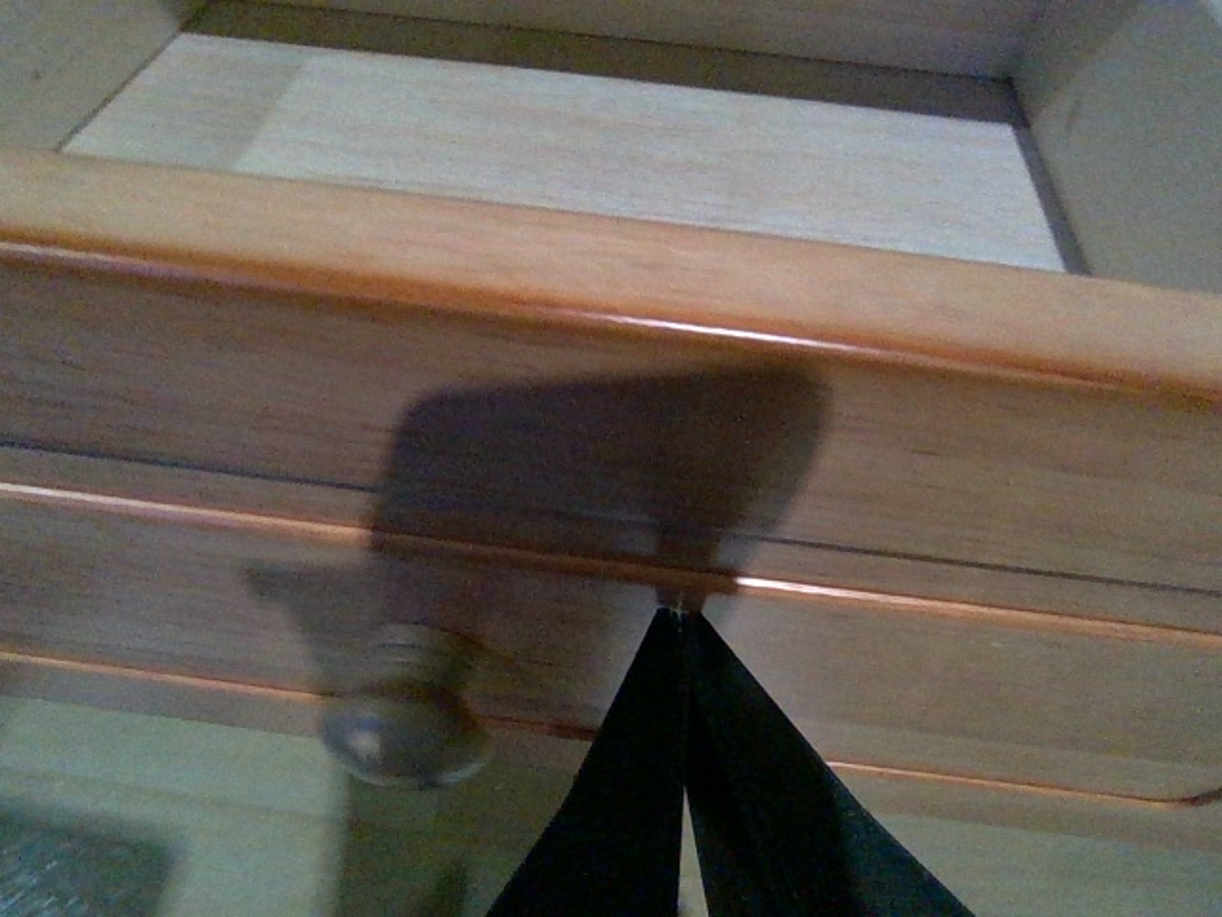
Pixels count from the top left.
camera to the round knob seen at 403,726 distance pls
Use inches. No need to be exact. Estimated at 4in.
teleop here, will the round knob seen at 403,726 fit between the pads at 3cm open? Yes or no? yes
